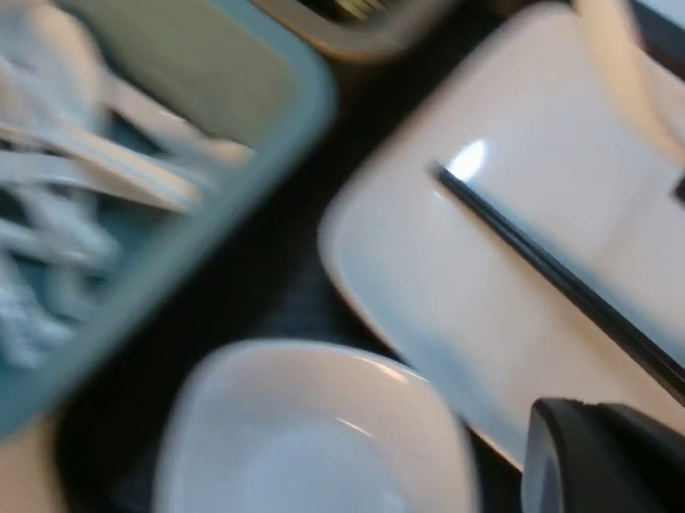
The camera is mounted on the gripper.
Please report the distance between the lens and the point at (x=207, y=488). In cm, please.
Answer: It's roughly 30.5cm from the lens.
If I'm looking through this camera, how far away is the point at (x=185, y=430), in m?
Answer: 0.303m, roughly.
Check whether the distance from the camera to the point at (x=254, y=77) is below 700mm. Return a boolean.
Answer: true
